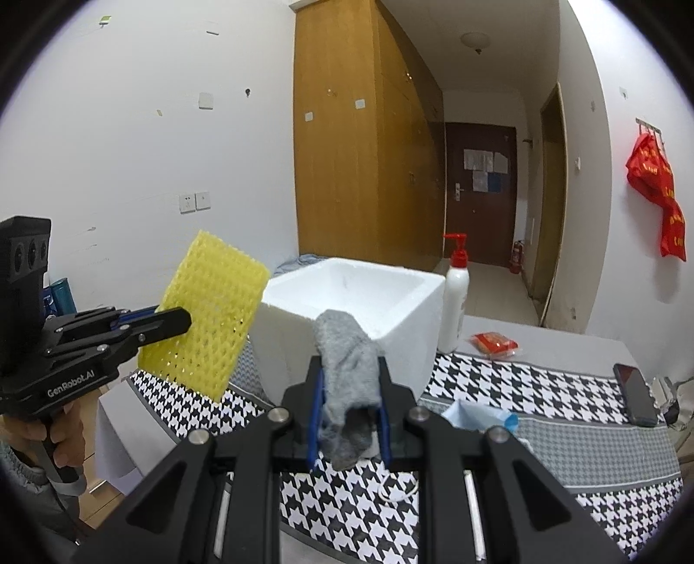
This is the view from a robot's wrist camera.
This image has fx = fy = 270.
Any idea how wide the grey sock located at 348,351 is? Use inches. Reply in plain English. The span of the grey sock located at 348,351 from edge to edge is 0.8in.
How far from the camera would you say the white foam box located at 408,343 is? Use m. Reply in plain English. Seen from the camera, the white foam box located at 408,343 lies at a depth of 0.235m.
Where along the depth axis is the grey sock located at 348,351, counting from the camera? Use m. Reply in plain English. The range from the camera to the grey sock located at 348,351 is 0.111m.
